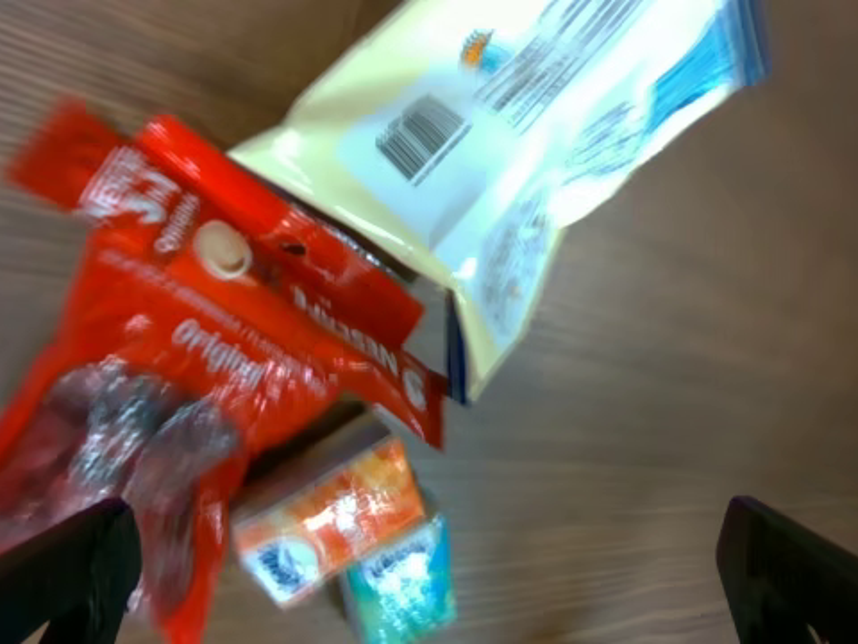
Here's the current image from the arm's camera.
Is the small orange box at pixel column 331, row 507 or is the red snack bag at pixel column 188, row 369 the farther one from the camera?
The small orange box is more distant.
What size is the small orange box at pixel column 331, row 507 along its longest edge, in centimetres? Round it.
Around 7 cm long.
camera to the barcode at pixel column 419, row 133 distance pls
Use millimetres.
It's roughly 174 mm from the lens.
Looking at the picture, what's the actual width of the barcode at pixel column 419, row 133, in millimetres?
Just about 15 mm.
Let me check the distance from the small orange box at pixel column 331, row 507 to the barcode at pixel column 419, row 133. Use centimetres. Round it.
Looks like 14 cm.
